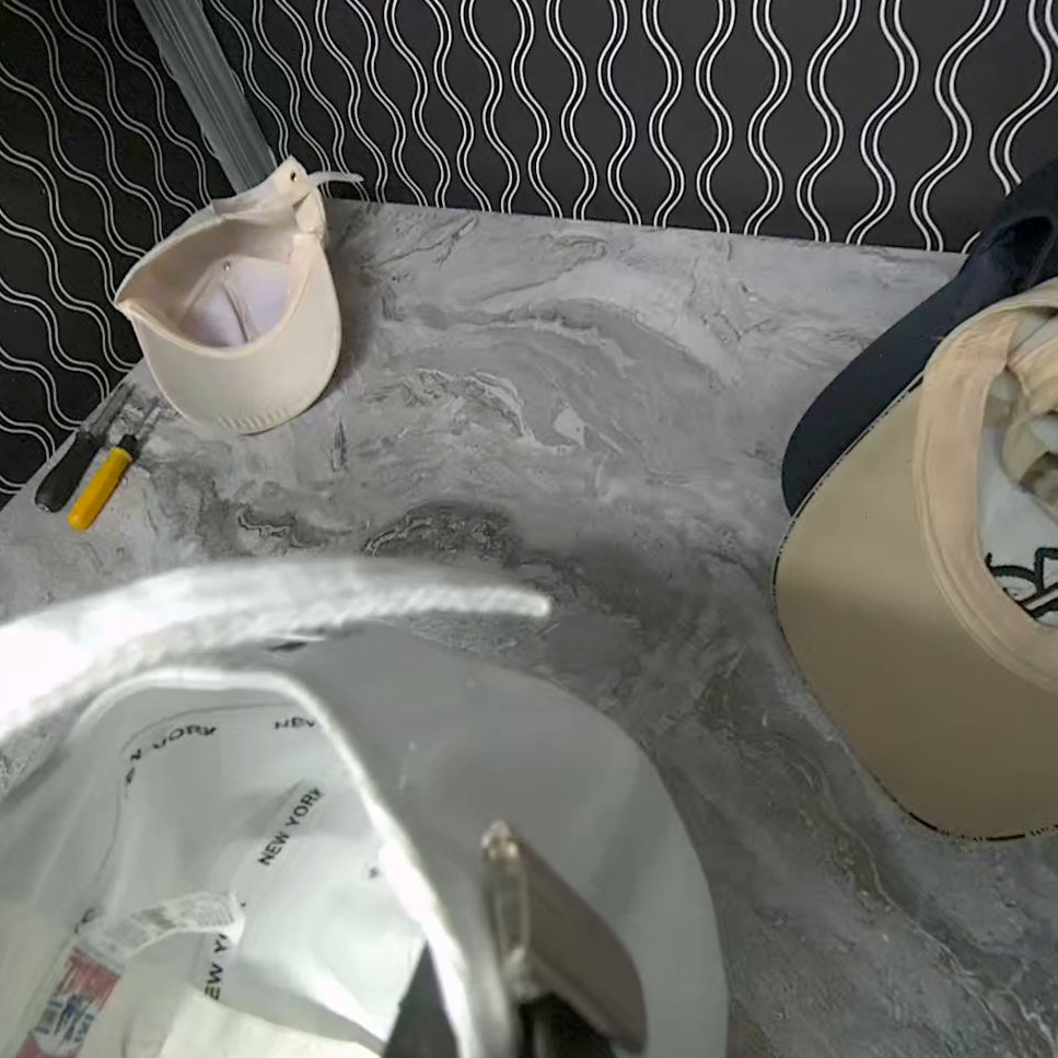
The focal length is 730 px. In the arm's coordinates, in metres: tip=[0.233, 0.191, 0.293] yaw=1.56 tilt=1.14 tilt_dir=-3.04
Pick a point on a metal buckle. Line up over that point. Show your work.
Metal buckle: at (553, 940)
Spot straight below the gripper: (508, 961)
Gap right in the picture ≈ 0.009 m
Gap up in the picture ≈ -0.001 m
Picture right, in the arm's axes = (cos(yaw), sin(yaw)) = (cos(1.56), sin(1.56)) = (0.011, 1.000)
Picture up, in the arm's axes = (-sin(yaw), cos(yaw)) = (-1.000, 0.011)
Move = gap right × picture right + gap up × picture up = 0.009 × (0.011, 1.000) + (-0.001) × (-1.000, 0.011) = (0.001, 0.009) m
Target = tip + move = (0.233, 0.191) + (0.001, 0.009) = (0.234, 0.200) m
Distance to move = √(0.001² + 0.009²) = 0.009 m
Already lined up (within 0.02 m)? 0.009 < 0.02, so yes
